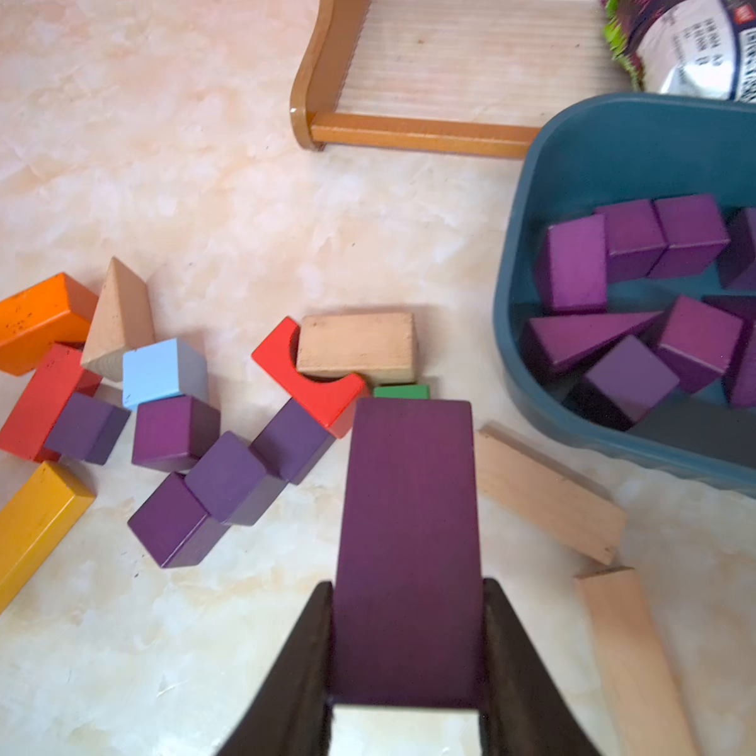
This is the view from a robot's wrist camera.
(1) In the real world, how wide is the long purple brick at pixel [408, 573]? A rough figure will do.
Solution: Around 28 millimeters, I'd say.
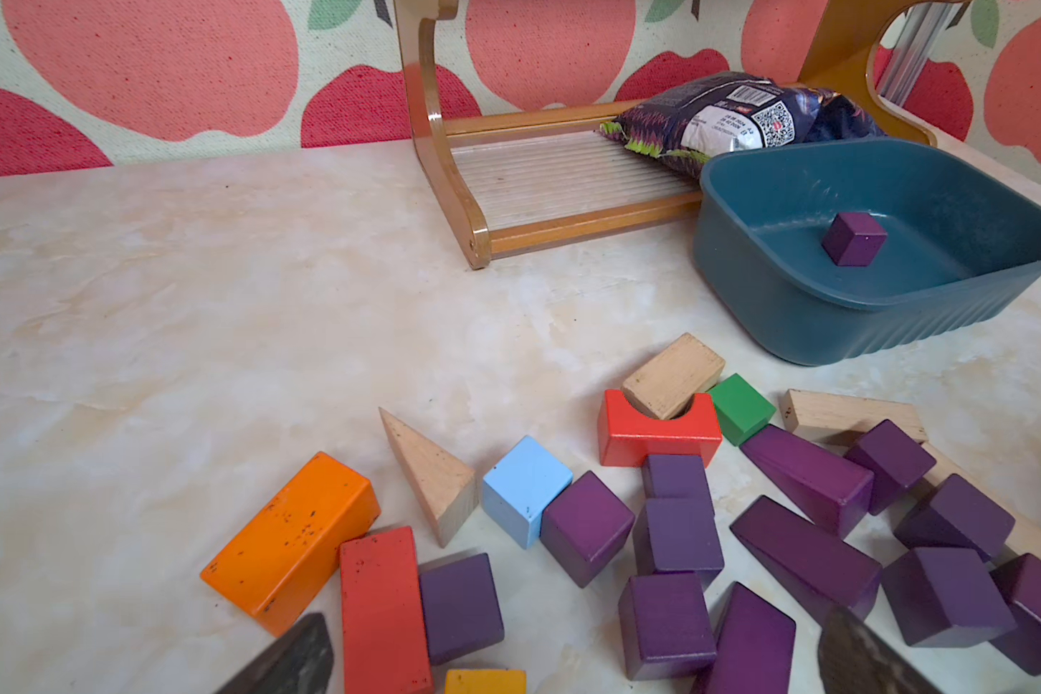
(2) In the real world, how wide is the light-blue cube? A rough figure will do.
Solution: Around 38 millimeters, I'd say.
